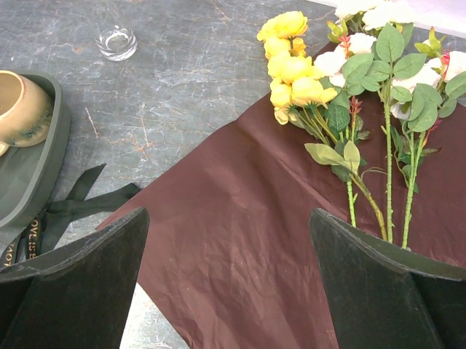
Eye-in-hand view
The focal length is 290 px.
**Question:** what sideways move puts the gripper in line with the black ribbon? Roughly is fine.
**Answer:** Left by 0.27 m

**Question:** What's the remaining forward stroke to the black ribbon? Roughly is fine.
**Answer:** Approximately 0.12 m

